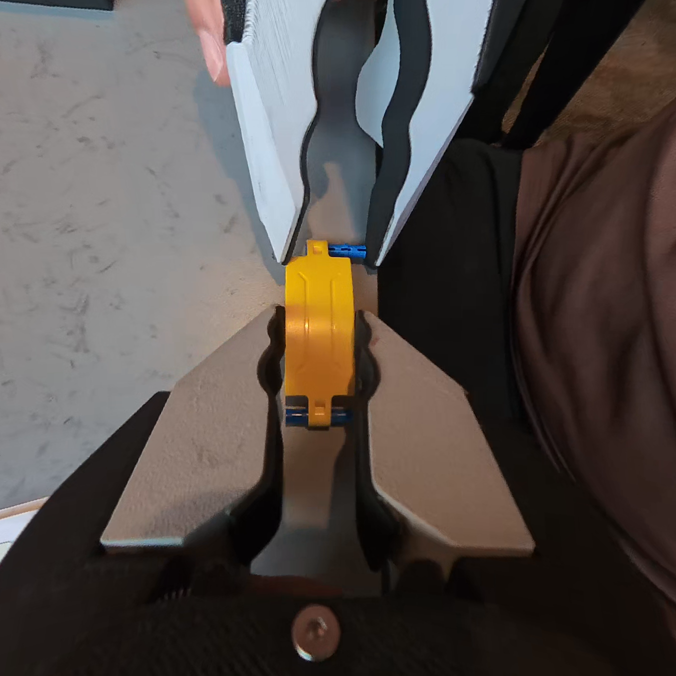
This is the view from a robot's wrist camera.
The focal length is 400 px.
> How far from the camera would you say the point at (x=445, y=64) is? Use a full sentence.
The distance from the camera to the point at (x=445, y=64) comes out to 12.6cm.
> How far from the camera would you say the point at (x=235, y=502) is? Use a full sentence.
The distance from the camera to the point at (x=235, y=502) comes out to 6.8cm.
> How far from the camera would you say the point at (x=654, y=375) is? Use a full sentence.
The distance from the camera to the point at (x=654, y=375) comes out to 19.4cm.
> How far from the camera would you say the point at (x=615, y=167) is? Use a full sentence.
The distance from the camera to the point at (x=615, y=167) comes out to 24.2cm.
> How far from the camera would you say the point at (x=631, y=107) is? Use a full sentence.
The distance from the camera to the point at (x=631, y=107) comes out to 111.0cm.
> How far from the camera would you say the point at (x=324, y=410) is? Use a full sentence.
The distance from the camera to the point at (x=324, y=410) comes out to 13.9cm.
